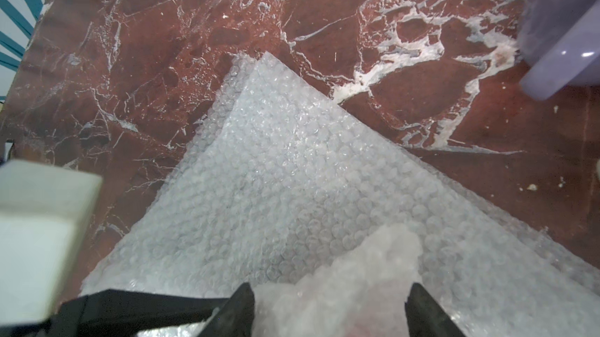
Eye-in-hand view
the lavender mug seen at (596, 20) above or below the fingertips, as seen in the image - Above.
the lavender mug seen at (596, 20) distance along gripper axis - 5 cm.
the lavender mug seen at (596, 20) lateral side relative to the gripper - Right.
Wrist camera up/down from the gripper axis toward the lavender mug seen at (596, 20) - Up.
